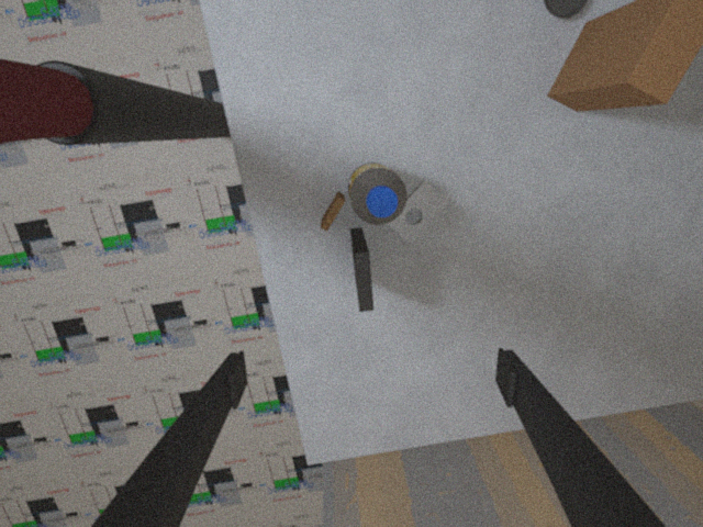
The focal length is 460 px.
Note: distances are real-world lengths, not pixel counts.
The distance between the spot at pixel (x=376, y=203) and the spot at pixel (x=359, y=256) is 2.2 inches.
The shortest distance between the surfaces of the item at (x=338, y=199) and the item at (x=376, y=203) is 0.2 inches.
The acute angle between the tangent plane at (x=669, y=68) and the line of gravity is 90 deg.
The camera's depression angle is 74 deg.
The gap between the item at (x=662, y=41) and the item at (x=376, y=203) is 8.0 inches.
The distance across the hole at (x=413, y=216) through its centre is 0.8 inches.
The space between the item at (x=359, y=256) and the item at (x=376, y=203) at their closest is 0.8 inches.
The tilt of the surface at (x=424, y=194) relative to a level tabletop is 0 deg.
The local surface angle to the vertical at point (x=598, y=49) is 0 deg.
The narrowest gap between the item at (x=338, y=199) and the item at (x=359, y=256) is 1.1 inches.
